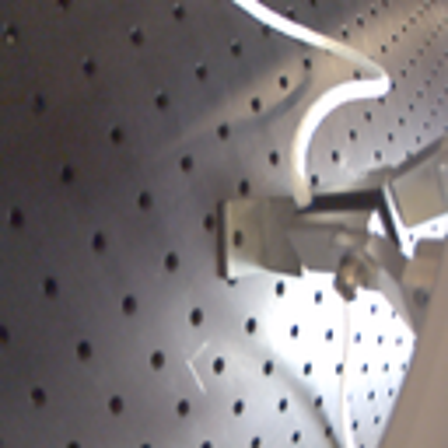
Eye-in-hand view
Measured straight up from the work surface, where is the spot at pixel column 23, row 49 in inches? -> 0.0
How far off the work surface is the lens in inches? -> 5.9
